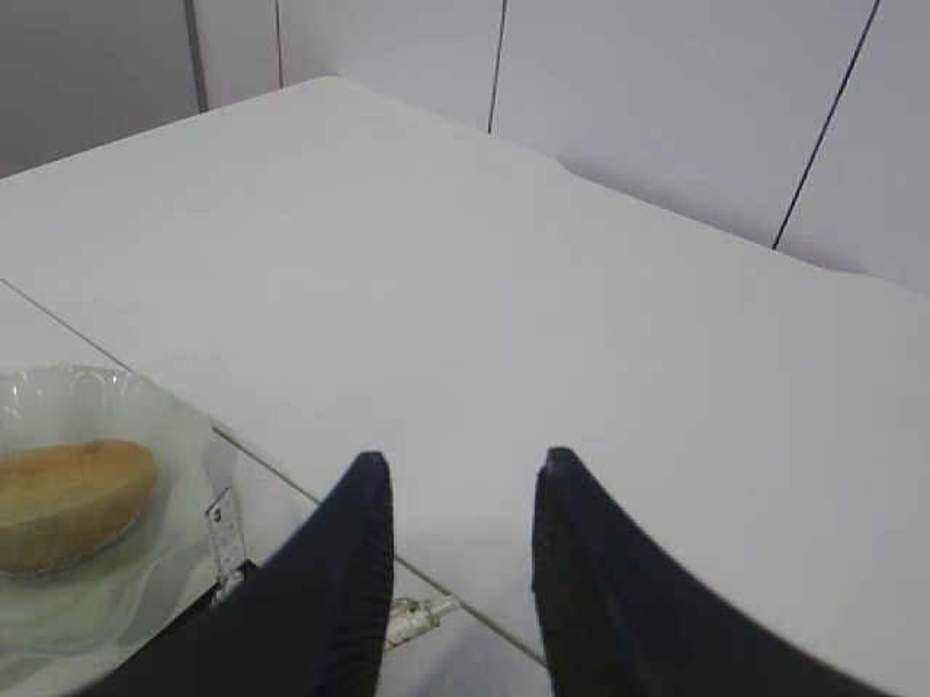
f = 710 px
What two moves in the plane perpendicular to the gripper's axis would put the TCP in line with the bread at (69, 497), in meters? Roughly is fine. The in-plane displacement from the gripper axis to the bread at (69, 497) amounts to 0.21 m to the left and 0.18 m down.
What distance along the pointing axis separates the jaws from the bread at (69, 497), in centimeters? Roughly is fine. Something like 23 cm.
